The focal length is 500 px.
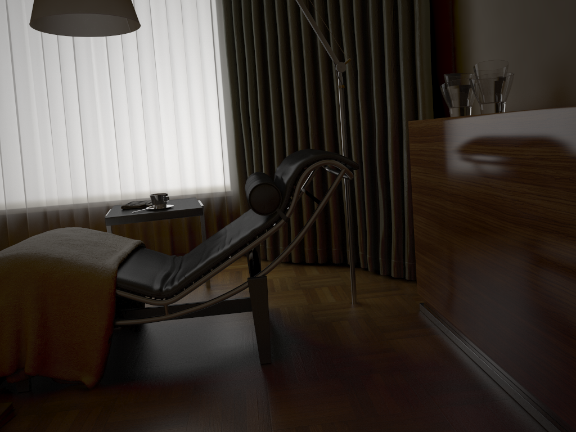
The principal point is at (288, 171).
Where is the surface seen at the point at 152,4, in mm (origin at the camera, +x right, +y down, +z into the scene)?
(-978, -1203, 3578)

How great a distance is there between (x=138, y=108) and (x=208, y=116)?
51 centimetres

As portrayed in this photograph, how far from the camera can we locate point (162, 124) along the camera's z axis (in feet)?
12.0

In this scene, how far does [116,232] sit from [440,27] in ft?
8.56

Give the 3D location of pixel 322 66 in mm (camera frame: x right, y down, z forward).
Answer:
(215, -650, 3085)

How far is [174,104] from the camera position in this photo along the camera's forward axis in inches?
142

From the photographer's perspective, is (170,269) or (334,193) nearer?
(170,269)

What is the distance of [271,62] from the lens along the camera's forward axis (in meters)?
3.27

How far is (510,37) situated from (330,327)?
1511 mm

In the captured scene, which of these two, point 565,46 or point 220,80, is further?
point 220,80

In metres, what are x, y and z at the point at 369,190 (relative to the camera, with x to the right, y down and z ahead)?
(0.49, 0.11, 2.95)

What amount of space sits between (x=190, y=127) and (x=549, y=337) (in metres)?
2.84

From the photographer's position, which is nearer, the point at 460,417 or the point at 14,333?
the point at 460,417

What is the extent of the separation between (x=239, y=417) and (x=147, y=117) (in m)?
2.49

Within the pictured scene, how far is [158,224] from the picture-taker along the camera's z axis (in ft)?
12.0

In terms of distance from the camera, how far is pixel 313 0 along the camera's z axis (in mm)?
3147

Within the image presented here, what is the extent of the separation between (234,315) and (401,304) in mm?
829

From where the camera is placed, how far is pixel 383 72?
285cm

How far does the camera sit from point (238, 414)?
5.20ft

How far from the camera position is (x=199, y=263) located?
6.43 ft

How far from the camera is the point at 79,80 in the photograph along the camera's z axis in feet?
11.6

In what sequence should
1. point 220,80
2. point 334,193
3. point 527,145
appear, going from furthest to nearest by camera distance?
point 220,80 → point 334,193 → point 527,145

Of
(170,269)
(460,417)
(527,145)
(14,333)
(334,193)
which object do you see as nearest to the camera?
(527,145)
